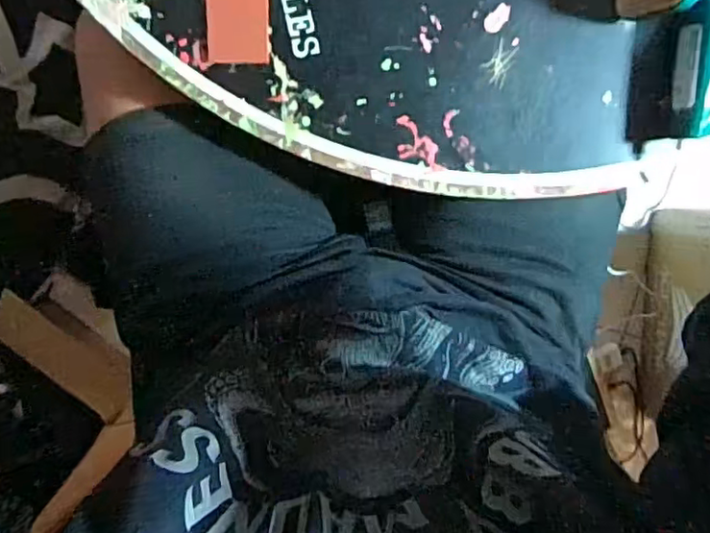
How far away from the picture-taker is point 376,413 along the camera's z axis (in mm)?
417

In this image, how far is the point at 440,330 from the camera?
479 millimetres

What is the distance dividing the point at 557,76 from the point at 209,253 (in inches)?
13.06

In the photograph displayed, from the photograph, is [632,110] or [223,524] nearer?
[223,524]

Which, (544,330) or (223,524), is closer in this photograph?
(223,524)

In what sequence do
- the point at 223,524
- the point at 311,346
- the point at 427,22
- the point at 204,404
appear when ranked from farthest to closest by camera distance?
the point at 427,22, the point at 311,346, the point at 204,404, the point at 223,524

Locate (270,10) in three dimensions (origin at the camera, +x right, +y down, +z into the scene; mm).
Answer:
(-71, -215, 515)

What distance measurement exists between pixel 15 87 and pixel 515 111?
2.250 feet

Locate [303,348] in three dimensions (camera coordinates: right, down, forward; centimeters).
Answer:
(-3.8, 6.0, 45.6)

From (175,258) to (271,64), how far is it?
0.183 m

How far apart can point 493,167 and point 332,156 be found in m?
0.140

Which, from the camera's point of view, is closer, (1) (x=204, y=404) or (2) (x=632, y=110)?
(1) (x=204, y=404)

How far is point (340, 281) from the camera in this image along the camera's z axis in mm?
509

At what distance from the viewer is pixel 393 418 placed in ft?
1.350

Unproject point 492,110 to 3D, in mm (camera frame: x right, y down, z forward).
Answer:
(118, -134, 530)

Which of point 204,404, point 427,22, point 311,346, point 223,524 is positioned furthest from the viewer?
point 427,22

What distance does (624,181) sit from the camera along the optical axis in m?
0.533

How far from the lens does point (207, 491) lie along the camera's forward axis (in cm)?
31.1

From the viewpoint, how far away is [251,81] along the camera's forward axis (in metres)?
0.523

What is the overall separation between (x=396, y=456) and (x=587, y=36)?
0.382m

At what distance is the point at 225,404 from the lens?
0.364 m

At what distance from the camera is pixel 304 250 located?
1.859 ft

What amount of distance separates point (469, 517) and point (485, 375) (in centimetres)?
17.5
